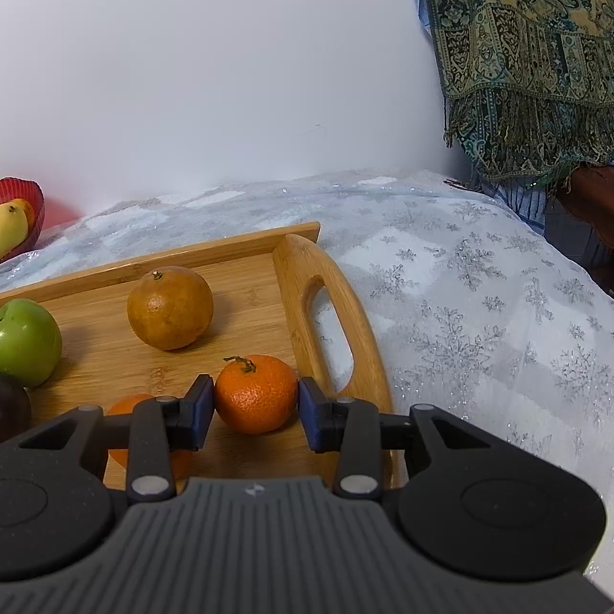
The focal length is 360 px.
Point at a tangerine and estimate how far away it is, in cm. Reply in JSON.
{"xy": [256, 394], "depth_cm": 13.0}
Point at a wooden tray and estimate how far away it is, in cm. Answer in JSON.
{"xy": [102, 360], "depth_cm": 22.9}
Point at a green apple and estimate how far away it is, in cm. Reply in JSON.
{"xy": [22, 342], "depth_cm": 18.9}
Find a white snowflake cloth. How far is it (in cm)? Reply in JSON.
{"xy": [476, 303], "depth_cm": 22.3}
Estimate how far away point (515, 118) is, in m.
0.378
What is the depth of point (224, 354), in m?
0.215
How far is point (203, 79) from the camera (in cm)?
49.7
